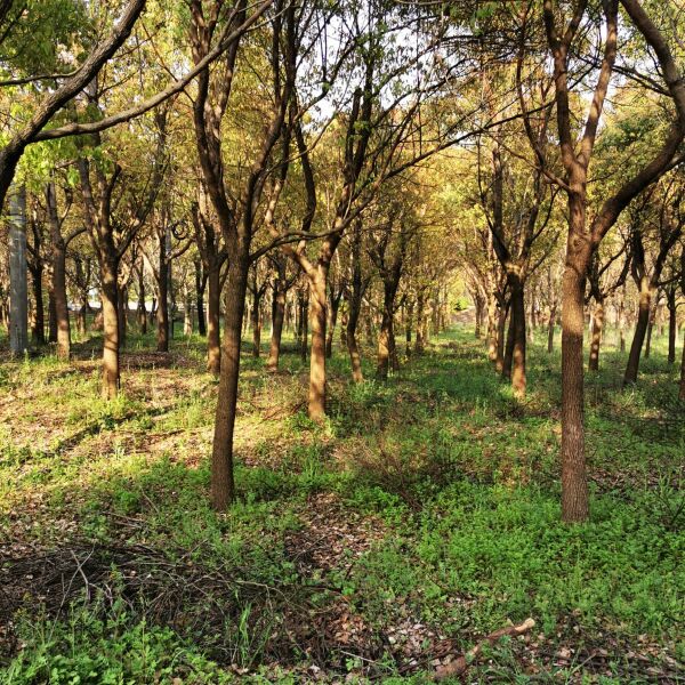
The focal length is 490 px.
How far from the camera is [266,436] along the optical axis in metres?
11.0

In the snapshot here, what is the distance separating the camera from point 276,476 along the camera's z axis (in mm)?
8727

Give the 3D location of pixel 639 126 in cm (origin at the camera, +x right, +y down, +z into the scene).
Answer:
(807, -587, 1331)

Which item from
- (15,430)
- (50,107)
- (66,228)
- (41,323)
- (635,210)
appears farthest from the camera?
(66,228)

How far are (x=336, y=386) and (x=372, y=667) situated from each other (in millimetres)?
10922

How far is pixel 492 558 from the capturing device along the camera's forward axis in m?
6.06

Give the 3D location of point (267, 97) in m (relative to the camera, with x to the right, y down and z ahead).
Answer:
(-1.81, -5.94, 11.89)

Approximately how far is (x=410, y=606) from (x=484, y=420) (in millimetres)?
7426

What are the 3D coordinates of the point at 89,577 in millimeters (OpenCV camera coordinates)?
(-2893, 2684, 5613)

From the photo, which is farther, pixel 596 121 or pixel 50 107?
pixel 596 121

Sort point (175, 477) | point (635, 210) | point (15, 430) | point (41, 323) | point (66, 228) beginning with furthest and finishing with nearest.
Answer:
point (66, 228), point (41, 323), point (635, 210), point (15, 430), point (175, 477)

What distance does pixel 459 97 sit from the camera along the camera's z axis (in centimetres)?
1265

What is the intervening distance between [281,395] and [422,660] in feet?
31.3

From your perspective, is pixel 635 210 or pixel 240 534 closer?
pixel 240 534

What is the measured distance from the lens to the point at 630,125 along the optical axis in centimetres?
1357

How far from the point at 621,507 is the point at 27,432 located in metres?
11.3

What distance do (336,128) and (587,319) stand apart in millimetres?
55621

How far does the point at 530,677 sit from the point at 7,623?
16.2 feet

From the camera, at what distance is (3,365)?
1482 cm

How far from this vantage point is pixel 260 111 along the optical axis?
11352mm

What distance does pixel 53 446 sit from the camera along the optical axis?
9.77m

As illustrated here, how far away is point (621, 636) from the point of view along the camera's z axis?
15.6ft

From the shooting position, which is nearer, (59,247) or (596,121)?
(596,121)
